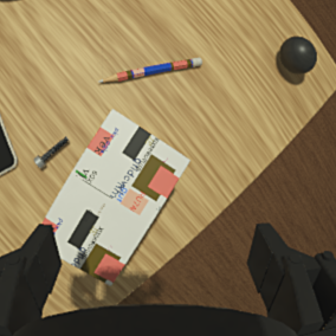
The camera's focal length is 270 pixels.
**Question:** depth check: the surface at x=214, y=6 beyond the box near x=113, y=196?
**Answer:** yes

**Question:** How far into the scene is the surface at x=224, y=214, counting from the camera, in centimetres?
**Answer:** I'd estimate 116.3 cm.

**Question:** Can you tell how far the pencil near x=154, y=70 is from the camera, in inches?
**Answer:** The depth is 12.2 in.

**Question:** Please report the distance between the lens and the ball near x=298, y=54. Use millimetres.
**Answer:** Around 314 mm.

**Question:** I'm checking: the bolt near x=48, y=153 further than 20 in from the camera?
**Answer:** no

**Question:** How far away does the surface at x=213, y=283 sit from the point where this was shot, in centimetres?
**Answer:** The camera is 115.9 cm from the surface at x=213, y=283.

